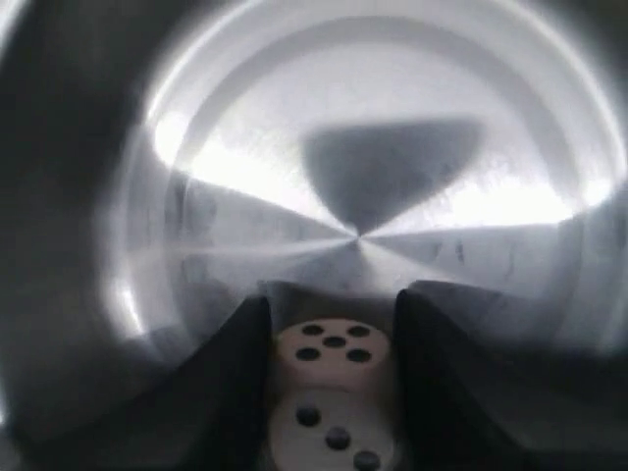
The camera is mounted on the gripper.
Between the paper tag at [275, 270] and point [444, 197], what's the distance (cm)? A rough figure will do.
This image doesn't seem to have a paper tag in it.
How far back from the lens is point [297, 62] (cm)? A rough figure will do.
~13 centimeters
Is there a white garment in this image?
no
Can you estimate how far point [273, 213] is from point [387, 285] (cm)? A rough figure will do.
~4 centimeters
